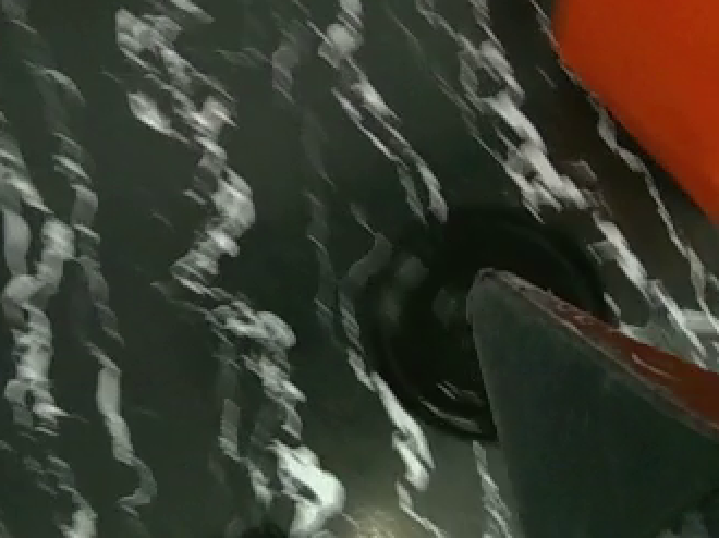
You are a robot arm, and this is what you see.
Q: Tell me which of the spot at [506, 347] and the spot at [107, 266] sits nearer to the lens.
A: the spot at [506, 347]
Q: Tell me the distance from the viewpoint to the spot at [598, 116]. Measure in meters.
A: 0.428 metres
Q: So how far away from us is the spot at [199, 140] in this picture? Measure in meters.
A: 0.463 metres
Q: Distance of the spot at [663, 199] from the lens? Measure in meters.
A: 0.418 metres
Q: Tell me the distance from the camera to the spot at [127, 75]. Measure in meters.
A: 0.477 metres
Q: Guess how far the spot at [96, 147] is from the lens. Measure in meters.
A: 0.474 metres
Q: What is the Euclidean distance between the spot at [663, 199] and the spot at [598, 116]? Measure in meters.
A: 0.050 metres
